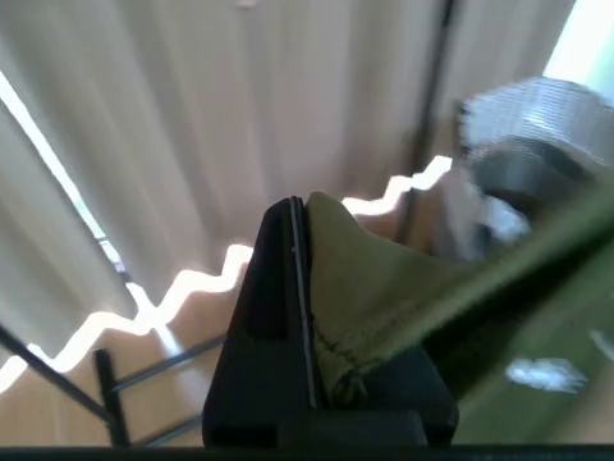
Relative to the camera, the surface at (x=548, y=155) sits at a depth of 1.104 meters.
The distance from the camera to the surface at (x=307, y=186) is 1.110 meters.
The depth of the surface at (x=102, y=28) is 0.615 meters.
The distance between the lens and the surface at (x=156, y=333) is 1.091 meters.
From the surface at (x=92, y=160) to the surface at (x=548, y=155) it is 1.067 meters.
Relative to the camera, the surface at (x=170, y=297) sits at a depth of 1.133 meters.
Between the surface at (x=204, y=219) and the surface at (x=92, y=160), the nearer to the camera turns out to be the surface at (x=92, y=160).
